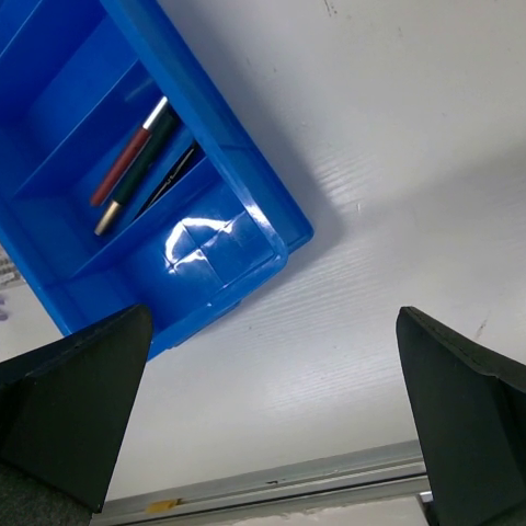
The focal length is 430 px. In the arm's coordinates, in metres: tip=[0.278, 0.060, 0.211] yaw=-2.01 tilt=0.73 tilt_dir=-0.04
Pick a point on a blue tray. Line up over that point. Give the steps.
Blue tray: pixel (42, 87)
Where the gripper would land: (367, 235)
Gap right in the image ≈ -0.289 m
Gap up in the image ≈ 0.122 m
Image right, in the arm's axes = (cos(yaw), sin(yaw)) = (cos(-2.01), sin(-2.01)) = (-0.425, -0.905)
Image up, in the arm's axes = (-sin(yaw), cos(yaw)) = (0.905, -0.425)
Move = gap right * image right + gap up * image up = -0.289 * (-0.425, -0.905) + 0.122 * (0.905, -0.425) = (0.233, 0.210) m
Target = tip + move = (0.278, 0.060) + (0.233, 0.210) = (0.511, 0.270) m
Distance to move = sqrt(0.233^2 + 0.210^2) = 0.314 m
Lined up before the move (within 0.02 m)? 0.314 >= 0.02, so no
